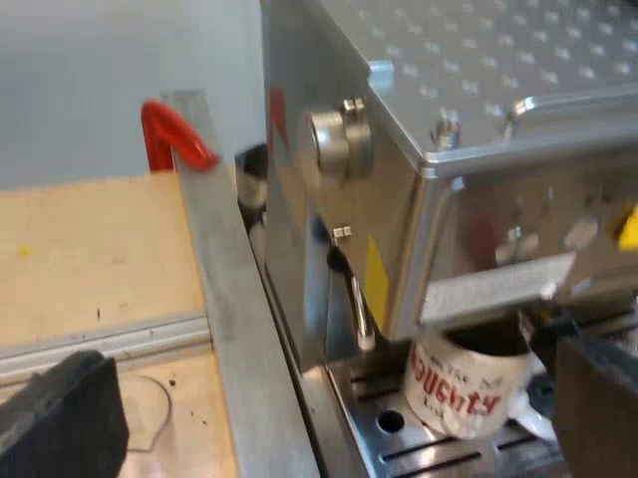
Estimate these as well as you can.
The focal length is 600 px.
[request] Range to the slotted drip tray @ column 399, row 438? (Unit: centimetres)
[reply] 41.4 centimetres
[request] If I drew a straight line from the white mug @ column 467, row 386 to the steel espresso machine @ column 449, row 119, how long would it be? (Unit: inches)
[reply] 8.5 inches
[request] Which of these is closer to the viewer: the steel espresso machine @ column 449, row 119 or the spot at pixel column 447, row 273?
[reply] The steel espresso machine @ column 449, row 119
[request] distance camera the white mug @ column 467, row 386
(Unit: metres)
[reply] 0.374 metres
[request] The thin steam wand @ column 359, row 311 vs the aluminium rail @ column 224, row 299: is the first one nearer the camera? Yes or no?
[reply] Yes
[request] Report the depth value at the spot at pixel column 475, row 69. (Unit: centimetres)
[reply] 24.1 centimetres
